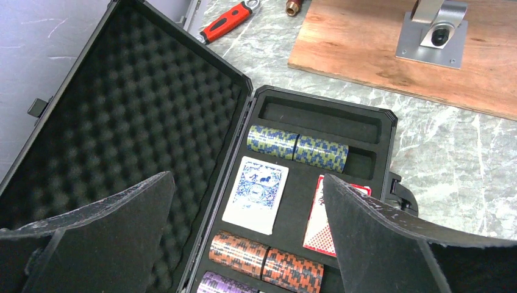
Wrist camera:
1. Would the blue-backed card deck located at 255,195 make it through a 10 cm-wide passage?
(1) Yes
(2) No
1
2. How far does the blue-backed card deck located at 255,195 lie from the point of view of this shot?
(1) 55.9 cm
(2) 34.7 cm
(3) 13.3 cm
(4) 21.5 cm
2
